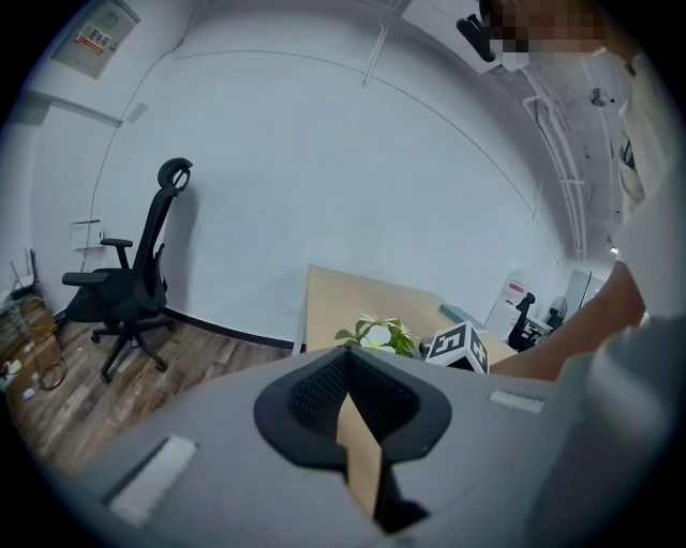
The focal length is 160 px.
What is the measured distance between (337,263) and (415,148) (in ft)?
3.08

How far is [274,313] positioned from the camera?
3.483ft

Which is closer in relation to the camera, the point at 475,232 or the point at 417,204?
the point at 417,204

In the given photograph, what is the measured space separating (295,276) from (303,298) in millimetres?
160

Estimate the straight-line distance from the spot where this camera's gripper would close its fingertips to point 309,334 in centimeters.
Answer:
28.5

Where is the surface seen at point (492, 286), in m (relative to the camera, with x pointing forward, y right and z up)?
(1.426, 1.650, -0.168)

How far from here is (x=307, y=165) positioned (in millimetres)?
815

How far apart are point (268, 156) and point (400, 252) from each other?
1013 mm

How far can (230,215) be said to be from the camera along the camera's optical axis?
32.25 inches

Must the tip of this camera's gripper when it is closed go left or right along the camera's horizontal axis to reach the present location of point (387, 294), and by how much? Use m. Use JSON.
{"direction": "right", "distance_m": 0.222}

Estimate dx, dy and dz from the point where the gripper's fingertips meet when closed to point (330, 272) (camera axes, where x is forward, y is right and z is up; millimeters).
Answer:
(818, -83, 47)

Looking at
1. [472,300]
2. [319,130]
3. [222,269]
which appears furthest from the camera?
[472,300]

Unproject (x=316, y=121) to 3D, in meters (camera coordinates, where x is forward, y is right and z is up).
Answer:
(0.736, -0.156, 0.872)

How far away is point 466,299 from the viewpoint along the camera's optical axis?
1.37 metres

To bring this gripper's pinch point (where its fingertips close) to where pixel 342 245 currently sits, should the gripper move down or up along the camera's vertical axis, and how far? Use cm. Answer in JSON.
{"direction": "up", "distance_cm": 21.2}

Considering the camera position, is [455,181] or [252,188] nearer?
[252,188]

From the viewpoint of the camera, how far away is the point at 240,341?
1112mm

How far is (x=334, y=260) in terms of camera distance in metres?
1.01

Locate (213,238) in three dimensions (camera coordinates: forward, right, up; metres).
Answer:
(0.835, -0.799, 0.205)

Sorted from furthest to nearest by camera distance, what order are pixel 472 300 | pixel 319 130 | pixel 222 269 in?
pixel 472 300
pixel 222 269
pixel 319 130

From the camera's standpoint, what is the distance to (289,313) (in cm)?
108.2

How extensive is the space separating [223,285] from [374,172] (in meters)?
1.20

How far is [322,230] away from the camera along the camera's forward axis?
37.18 inches

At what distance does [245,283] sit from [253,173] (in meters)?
0.67

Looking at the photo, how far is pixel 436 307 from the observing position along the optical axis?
34.09 inches

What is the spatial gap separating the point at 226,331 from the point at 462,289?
6.737 ft
